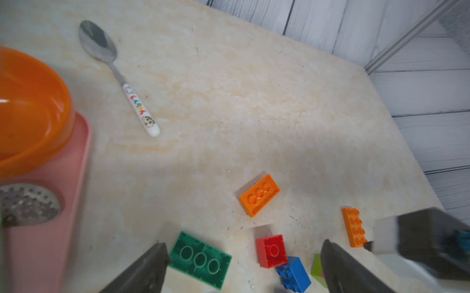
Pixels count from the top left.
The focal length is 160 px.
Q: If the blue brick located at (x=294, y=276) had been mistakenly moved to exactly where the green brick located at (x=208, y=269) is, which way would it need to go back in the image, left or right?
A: right
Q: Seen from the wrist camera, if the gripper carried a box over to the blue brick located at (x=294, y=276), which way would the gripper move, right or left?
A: right
